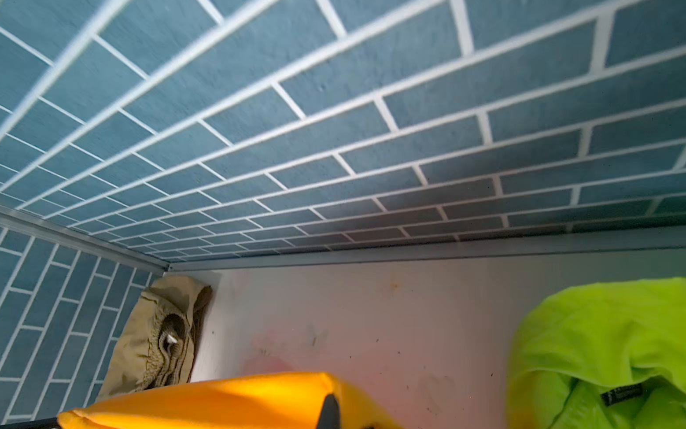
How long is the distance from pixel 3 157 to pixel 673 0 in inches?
25.17

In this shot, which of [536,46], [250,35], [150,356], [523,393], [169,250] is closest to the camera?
[536,46]

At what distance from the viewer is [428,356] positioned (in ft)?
1.199

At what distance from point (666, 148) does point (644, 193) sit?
65 mm

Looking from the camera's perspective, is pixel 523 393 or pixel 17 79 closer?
pixel 523 393

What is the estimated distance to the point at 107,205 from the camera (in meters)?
0.490

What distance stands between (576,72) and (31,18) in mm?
341

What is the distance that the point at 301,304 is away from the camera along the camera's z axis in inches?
19.65

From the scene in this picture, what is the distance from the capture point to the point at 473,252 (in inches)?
15.43

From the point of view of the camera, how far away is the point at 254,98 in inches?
9.23

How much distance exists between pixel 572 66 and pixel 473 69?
0.052 metres

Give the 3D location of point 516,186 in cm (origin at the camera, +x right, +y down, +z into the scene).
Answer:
(16.4, -2.3, 28.4)

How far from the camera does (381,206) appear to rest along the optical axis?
359 mm

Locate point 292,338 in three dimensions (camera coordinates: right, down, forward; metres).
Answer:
(-0.083, 0.195, 0.481)

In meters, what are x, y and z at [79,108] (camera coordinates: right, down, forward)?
(-0.241, -0.090, 0.275)

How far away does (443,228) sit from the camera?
386 millimetres

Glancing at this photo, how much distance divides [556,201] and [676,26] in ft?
0.553

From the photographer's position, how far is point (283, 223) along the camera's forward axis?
45.0cm

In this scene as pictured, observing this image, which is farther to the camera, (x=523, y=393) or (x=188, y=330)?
(x=188, y=330)

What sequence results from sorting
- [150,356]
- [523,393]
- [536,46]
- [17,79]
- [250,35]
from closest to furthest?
1. [536,46]
2. [250,35]
3. [523,393]
4. [17,79]
5. [150,356]

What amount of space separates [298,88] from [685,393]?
1.082 feet

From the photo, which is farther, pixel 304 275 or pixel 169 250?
pixel 169 250

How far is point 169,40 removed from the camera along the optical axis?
0.200 m
